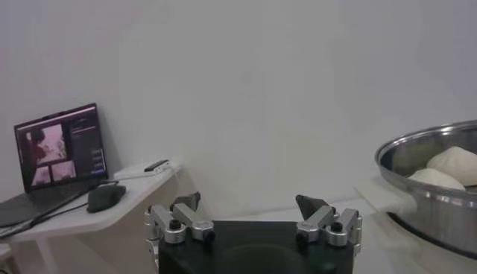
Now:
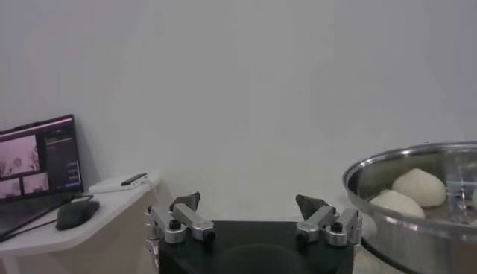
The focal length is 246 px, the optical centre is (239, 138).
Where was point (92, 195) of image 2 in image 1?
[117, 181]
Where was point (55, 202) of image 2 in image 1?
[83, 188]
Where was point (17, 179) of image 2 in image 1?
[46, 167]
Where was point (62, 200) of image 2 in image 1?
[88, 187]
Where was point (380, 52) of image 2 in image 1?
[410, 27]
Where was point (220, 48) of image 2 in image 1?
[240, 31]
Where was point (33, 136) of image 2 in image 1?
[59, 125]
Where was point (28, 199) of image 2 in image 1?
[57, 186]
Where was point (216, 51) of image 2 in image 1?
[235, 33]
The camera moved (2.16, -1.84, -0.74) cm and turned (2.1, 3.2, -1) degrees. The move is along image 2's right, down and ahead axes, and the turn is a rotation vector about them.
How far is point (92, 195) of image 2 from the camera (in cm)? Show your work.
Match in image 1: (117, 181)
Lens distortion: small
Corrected for the turn = (117, 181) rotated by (-2.1, -3.2, 1) degrees = (98, 189)
Parallax in x = 98 - 92 = 6 px, too small to triangulate
Depth by eye: about 71.6 cm
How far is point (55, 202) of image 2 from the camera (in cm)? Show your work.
Match in image 1: (83, 188)
Lens distortion: small
Corrected for the turn = (83, 188) rotated by (-2.1, -3.2, 1) degrees = (61, 197)
Parallax in x = 61 - 55 = 6 px, too small to triangulate
Depth by eye: about 69.6 cm
